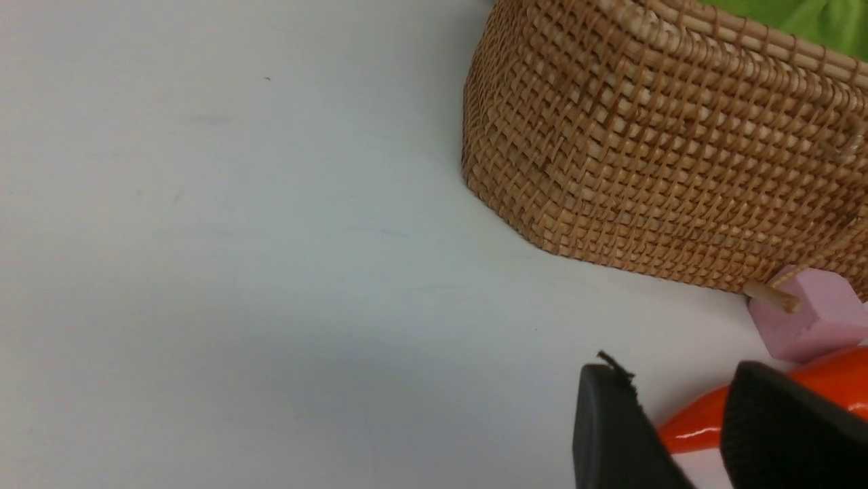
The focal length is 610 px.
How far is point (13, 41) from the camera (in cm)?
30.5
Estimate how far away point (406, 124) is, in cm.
35.5
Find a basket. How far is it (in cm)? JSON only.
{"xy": [664, 151], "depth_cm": 26.6}
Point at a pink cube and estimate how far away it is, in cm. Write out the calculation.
Position in the image: (824, 328)
Edge pixels: (791, 278), (828, 352)
Apparent size = sqrt((828 - 791)^2 + (352 - 278)^2) = 83 px
Physical size: about 3.9 cm
Depth = focal length * physical size / apparent size = 610 * 3.9 / 83 = 28.7 cm
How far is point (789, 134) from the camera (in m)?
0.259
